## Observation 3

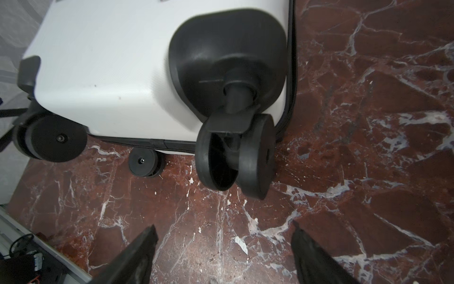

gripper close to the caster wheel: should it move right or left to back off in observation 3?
right

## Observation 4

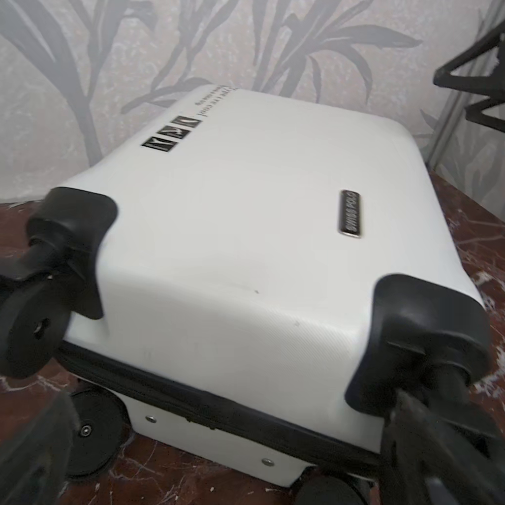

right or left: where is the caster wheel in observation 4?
right

